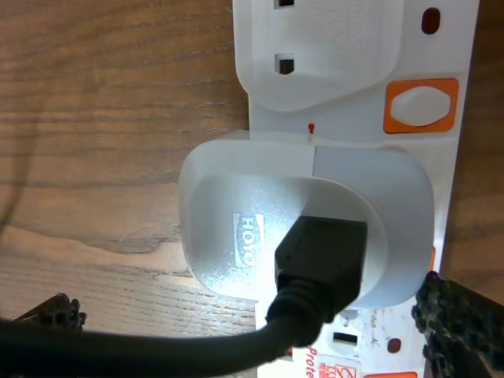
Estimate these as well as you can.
- I need to point straight at the unused outlet at (284, 58). How much left/right, how much up/down?
- 1.5 cm right; 6.4 cm up
- If the hand keeps moving straight where it points, how far until the fingertips are level with the unused outlet at (284, 58)?
- 3.5 cm
- Which way should the end effector shift to line up with the white adapter at (354, 64), left or right?
- Right
- I need the approach-axis distance from the fingertips to the white adapter at (354, 64).
- 2.9 cm
